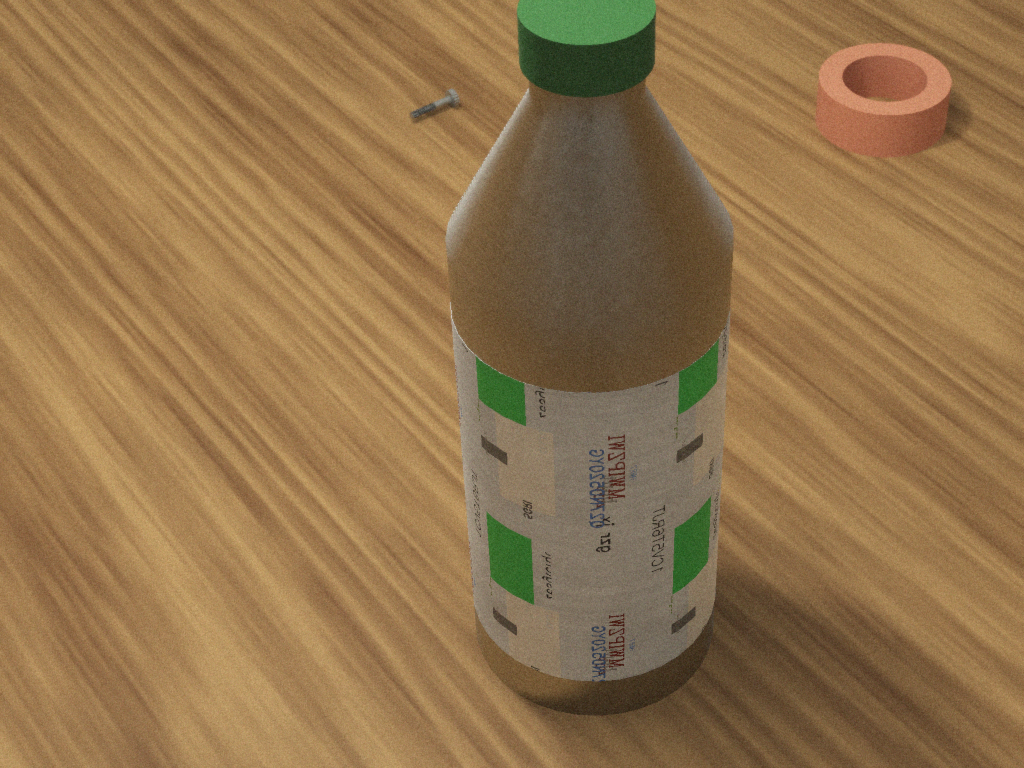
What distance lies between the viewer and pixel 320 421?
0.603 meters

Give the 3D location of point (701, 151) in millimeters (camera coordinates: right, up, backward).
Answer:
(72, 88, -706)

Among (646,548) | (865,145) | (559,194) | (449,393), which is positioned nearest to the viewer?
(559,194)

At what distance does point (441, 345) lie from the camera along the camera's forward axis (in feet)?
2.061

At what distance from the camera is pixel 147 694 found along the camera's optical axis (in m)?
0.522

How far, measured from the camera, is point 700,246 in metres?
0.423

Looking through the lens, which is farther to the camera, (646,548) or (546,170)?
(646,548)

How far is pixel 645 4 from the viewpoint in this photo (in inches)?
15.76

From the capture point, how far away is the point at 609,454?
0.443 metres

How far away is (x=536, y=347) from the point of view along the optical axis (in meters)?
0.424

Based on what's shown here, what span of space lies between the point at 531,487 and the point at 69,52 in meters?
0.406

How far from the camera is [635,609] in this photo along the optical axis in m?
0.483

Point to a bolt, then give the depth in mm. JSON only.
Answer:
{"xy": [448, 99], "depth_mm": 730}

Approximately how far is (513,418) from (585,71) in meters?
0.091

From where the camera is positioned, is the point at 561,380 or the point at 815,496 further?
the point at 815,496

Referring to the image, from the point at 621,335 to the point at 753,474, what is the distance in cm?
17.1

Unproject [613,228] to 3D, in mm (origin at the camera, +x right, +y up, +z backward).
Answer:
(22, 34, -411)

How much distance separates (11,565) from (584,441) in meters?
0.211
